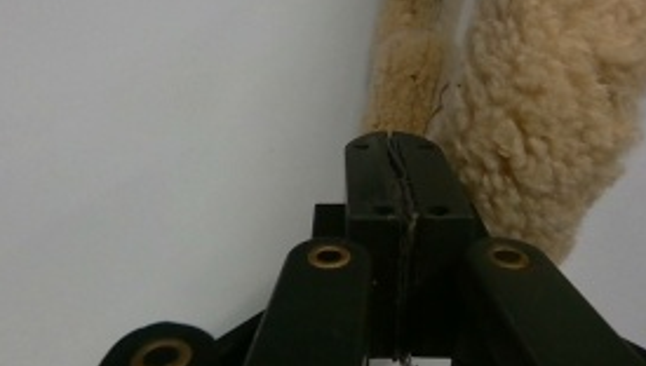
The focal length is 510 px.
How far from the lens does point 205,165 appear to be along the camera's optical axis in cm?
21.1

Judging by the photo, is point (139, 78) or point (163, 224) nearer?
point (163, 224)

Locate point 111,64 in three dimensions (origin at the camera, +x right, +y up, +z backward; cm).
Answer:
(-10.5, 5.9, -25.5)

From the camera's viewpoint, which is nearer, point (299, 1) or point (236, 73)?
point (236, 73)

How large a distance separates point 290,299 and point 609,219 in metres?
0.163

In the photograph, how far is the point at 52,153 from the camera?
218 mm

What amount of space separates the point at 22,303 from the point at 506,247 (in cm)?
16.4

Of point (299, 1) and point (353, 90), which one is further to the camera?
point (299, 1)

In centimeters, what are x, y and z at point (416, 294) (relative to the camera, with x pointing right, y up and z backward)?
(1.5, -1.8, -8.4)

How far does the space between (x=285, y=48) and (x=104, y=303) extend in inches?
5.85

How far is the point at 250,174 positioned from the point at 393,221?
0.132 metres

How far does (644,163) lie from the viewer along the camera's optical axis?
20.3 centimetres

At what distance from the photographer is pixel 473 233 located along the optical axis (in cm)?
8.1

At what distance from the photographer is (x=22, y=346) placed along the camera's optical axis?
0.542 ft

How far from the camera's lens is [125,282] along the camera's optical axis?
0.178 meters

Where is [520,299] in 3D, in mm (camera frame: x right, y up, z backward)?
(26, -15, -66)

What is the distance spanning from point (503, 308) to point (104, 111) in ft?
0.702

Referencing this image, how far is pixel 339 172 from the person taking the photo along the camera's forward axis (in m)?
0.206

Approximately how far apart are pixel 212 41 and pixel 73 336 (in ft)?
0.520

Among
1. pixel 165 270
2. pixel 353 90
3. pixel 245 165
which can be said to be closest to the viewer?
pixel 165 270

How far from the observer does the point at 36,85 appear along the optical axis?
247mm

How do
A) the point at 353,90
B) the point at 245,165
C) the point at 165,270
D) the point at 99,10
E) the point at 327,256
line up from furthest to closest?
the point at 99,10, the point at 353,90, the point at 245,165, the point at 165,270, the point at 327,256

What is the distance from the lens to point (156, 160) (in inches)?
8.39
